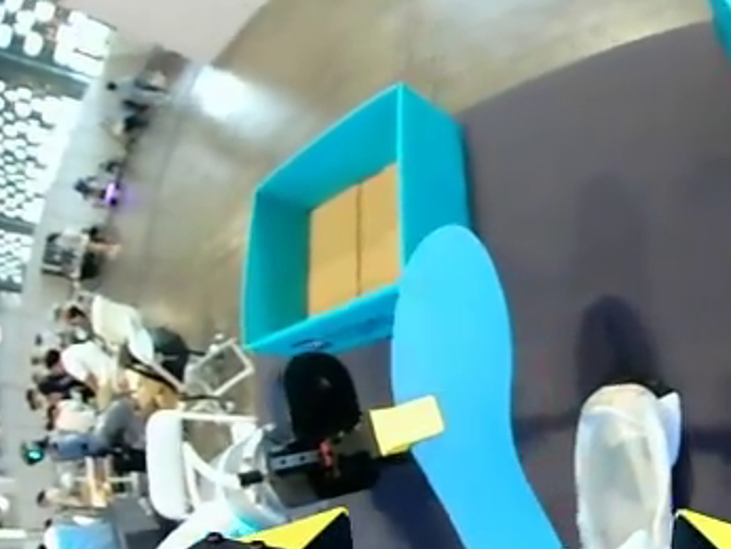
What is the distance between the camera and the point at (486,68)?
The camera is 177cm from the point at (486,68).

Verify: the point at (510,507) has smaller depth from the camera than the point at (723,119). (yes/no)
yes

What's the z-distance of the point at (233,58) from the camera?
About 492cm.

What distance is the point at (186,235) from the camera at?
It's roughly 411cm from the lens.

What's the distance from my viewpoint to the point at (203,286)?
Approximately 344cm.

